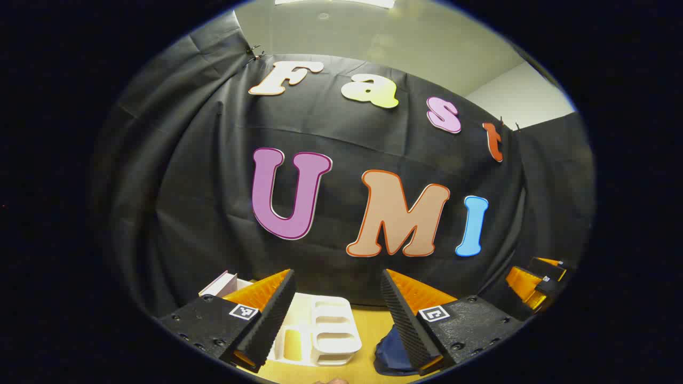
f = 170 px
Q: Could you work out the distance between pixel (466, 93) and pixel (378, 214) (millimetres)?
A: 880
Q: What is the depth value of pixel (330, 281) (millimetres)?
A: 528
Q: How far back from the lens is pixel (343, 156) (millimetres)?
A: 515
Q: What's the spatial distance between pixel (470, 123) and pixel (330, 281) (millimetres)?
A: 933
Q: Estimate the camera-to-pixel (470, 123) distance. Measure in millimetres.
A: 531
